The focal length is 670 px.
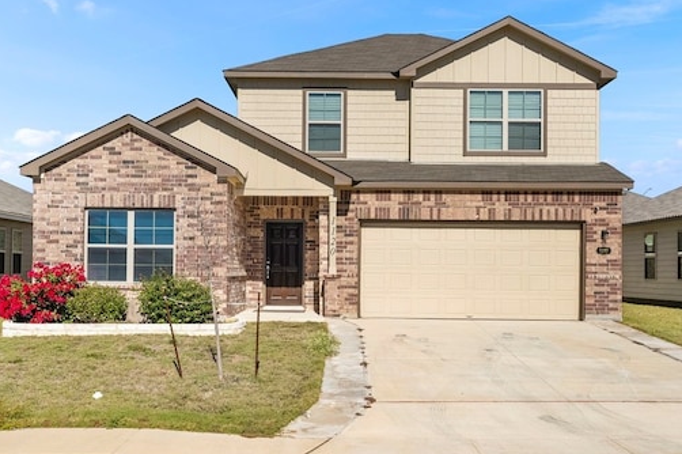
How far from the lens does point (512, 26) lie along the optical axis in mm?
17873

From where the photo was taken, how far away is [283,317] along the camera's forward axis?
16016 mm

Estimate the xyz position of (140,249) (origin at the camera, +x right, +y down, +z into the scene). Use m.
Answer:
(-4.48, 0.50, 14.90)

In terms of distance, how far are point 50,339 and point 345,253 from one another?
280 inches

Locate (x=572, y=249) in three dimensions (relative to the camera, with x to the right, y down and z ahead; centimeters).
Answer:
(582, 56, 1687)

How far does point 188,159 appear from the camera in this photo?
14.9 metres

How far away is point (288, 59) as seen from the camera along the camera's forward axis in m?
19.4

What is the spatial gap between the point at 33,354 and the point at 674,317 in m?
16.3

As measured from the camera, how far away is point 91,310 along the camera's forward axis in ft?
45.1

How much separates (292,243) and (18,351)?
7.75 meters

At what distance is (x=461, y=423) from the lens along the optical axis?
8.37 m

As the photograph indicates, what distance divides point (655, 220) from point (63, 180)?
19.0m

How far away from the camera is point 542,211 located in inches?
658

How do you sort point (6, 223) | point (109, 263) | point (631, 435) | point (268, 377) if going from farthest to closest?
point (6, 223), point (109, 263), point (268, 377), point (631, 435)

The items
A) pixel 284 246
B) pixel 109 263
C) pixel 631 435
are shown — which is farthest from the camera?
pixel 284 246

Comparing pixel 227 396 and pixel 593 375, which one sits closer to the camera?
pixel 227 396

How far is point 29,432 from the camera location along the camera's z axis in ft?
24.3

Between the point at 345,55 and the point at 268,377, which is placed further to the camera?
the point at 345,55

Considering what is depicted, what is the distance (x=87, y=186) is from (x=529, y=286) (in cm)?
1088

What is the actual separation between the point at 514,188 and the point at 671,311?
25.9 feet

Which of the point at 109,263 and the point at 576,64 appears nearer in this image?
the point at 109,263

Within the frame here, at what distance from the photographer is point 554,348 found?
1315 cm

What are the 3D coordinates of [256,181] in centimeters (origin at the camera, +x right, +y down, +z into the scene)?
(-204, -110, 1607)
